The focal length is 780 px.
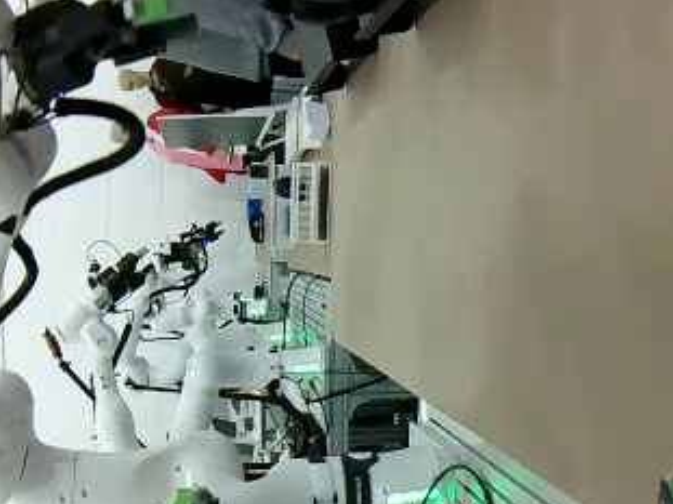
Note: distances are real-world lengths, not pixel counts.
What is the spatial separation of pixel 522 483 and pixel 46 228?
15.468 feet

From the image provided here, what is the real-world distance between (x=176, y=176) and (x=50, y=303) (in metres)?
1.20

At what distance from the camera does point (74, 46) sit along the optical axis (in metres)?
0.71

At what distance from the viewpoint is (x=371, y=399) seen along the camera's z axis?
2.16m

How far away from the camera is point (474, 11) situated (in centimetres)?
64.4

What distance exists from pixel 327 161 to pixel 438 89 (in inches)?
60.67

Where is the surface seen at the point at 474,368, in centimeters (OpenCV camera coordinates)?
(11.2, 9.5, 62.6)

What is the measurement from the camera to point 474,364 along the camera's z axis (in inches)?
24.65

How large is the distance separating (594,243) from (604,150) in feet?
0.18

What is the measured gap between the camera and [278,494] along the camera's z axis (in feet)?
3.40

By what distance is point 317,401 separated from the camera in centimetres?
214.5

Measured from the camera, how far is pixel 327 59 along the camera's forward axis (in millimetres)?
1007

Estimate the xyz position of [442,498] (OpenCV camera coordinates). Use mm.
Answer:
(148, 351, 1069)

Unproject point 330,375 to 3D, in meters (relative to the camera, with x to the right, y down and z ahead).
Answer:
(-0.020, 0.346, 2.187)

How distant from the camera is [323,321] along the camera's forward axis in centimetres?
235.7

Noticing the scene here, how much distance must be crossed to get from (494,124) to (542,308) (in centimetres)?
16.7

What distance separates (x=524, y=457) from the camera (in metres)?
0.52
